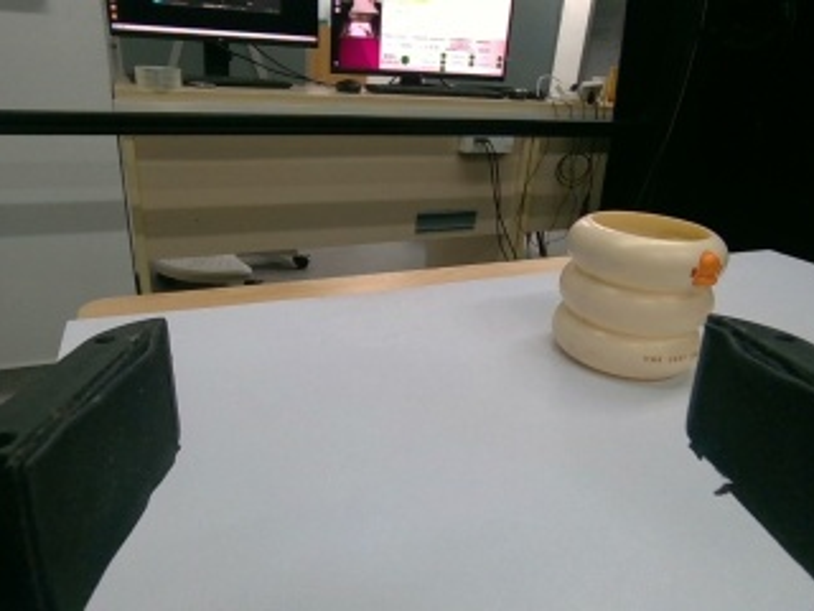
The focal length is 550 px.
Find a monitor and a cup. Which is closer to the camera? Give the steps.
Monitor: pixel (418, 42), depth ≈ 178.2 cm
Cup: pixel (647, 266), depth ≈ 34.5 cm
Compare the depths: 34.5 < 178.2
Closer to the camera: cup
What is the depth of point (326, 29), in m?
1.75
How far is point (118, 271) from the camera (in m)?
1.39
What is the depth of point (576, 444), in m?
0.31
